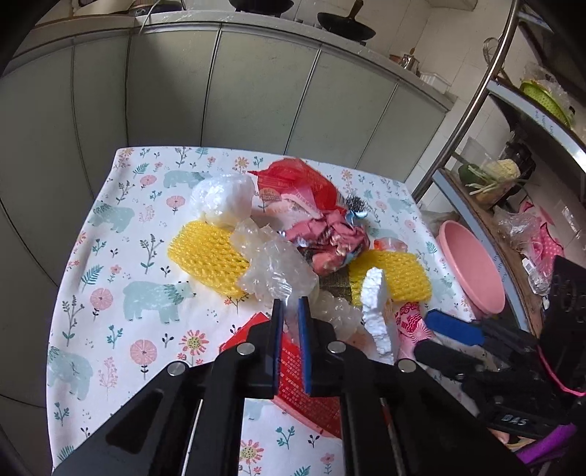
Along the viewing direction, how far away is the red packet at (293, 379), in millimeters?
around 130 mm
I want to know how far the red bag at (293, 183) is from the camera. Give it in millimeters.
around 199 mm
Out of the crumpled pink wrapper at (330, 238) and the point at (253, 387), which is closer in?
the point at (253, 387)
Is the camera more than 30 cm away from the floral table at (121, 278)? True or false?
false
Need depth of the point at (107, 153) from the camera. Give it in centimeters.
around 60.6 cm
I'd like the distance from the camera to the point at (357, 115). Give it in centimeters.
around 87.5 cm
